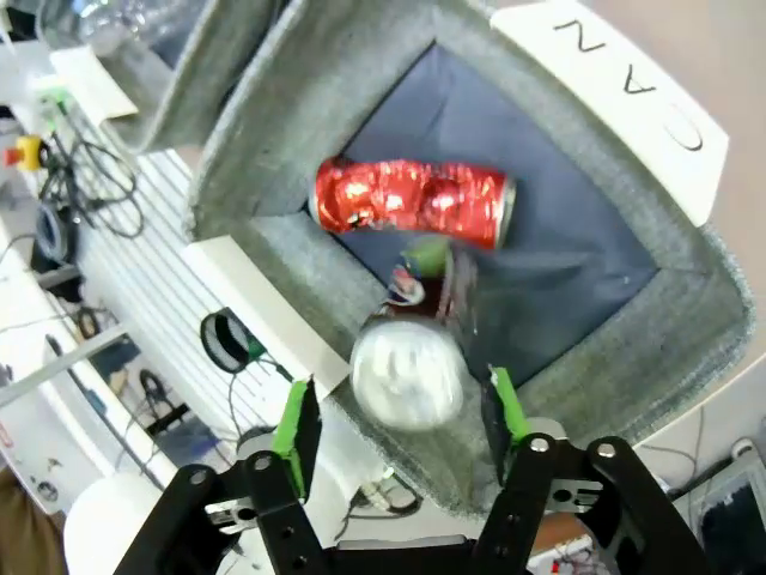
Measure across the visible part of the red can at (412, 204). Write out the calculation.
True size ≈ 4.1 cm
Endpoints: (410, 229), (416, 162)
Size in the image = √((416 - 410)² + (229 - 162)²) = 67 px
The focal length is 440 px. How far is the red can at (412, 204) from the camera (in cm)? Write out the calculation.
Depth = focal length · true size / size in the image = 440 · 4.1 / 67 = 26.9 cm
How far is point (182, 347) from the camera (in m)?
0.705
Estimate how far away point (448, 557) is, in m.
0.074
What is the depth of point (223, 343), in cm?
51.4
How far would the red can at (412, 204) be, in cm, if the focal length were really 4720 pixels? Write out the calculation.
Depth = focal length · true size / size in the image = 4720 · 4.1 / 67 = 288.8 cm
